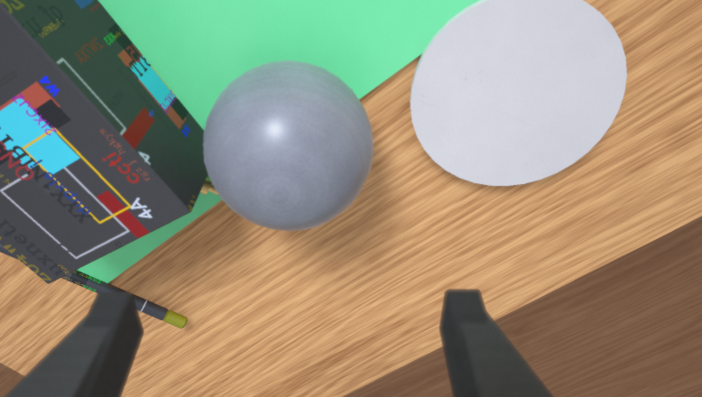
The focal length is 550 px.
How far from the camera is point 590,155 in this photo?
0.839 feet

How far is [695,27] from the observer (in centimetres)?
22.1

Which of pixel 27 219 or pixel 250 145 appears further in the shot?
pixel 27 219

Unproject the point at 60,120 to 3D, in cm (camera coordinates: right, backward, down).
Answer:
(-10.3, -19.2, -2.8)

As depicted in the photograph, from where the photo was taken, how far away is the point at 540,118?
239mm

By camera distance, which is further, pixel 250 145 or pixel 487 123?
pixel 487 123

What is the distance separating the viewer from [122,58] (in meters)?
0.216

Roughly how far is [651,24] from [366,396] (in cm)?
132.3

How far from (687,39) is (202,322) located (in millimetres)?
285

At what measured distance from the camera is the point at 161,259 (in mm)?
300

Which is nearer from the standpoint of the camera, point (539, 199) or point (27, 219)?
point (27, 219)

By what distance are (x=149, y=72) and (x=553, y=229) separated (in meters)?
0.207

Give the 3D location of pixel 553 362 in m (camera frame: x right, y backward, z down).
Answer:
(0.481, -1.308, 0.389)

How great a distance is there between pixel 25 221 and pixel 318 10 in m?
0.146

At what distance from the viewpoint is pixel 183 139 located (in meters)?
0.232

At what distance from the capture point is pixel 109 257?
0.298 meters

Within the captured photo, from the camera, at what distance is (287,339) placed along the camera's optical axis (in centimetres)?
33.6

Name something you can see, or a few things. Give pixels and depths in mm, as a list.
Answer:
- box (64, 127): 194 mm
- coaster (518, 87): 231 mm
- ball (288, 145): 183 mm
- pen (91, 283): 304 mm
